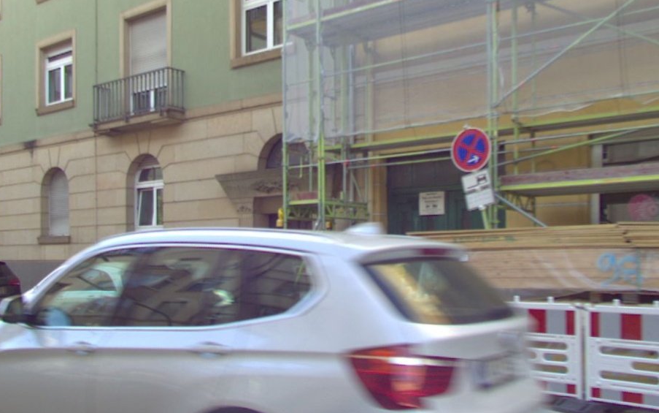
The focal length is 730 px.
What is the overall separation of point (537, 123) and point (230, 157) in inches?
267

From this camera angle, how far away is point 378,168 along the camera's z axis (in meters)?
13.9

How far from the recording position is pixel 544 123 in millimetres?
12162

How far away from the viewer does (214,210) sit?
1625cm

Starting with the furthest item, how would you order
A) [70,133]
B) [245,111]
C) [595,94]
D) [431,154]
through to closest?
1. [70,133]
2. [245,111]
3. [431,154]
4. [595,94]

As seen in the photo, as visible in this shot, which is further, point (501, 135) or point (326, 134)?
point (326, 134)

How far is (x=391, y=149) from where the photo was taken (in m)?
13.0

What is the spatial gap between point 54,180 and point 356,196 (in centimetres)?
1049

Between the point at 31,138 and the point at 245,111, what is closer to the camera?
the point at 245,111

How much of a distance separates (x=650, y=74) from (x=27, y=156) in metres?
16.5

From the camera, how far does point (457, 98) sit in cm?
1304

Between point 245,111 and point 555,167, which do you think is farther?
point 245,111

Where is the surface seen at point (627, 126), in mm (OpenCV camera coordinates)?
(4367, -1132, 11393)

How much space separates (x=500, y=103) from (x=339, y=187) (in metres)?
3.37

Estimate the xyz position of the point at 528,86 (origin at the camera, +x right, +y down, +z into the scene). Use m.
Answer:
(2.69, -1.59, 10.45)

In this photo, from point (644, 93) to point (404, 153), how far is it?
3.98 metres

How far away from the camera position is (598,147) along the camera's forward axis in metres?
10.7

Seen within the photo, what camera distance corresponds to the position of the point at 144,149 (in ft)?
58.2

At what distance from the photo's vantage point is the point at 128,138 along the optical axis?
18088mm

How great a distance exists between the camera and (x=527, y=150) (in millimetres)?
12142

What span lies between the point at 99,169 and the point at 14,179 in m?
4.19

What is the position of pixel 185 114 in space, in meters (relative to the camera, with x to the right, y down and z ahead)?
(-3.38, -2.10, 16.93)

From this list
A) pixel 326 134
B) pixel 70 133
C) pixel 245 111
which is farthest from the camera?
pixel 70 133
